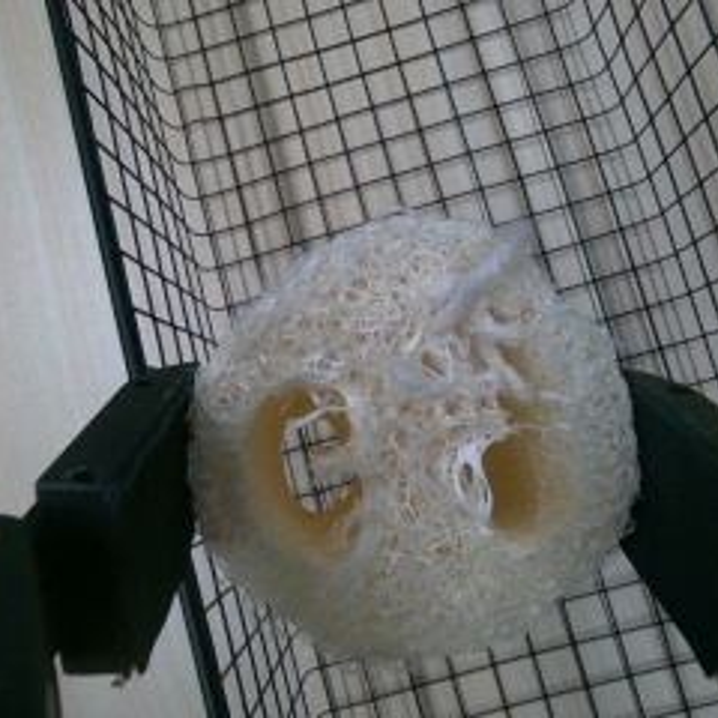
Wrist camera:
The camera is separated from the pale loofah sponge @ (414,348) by 7.1 centimetres.
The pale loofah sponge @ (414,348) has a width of 5.1 centimetres.
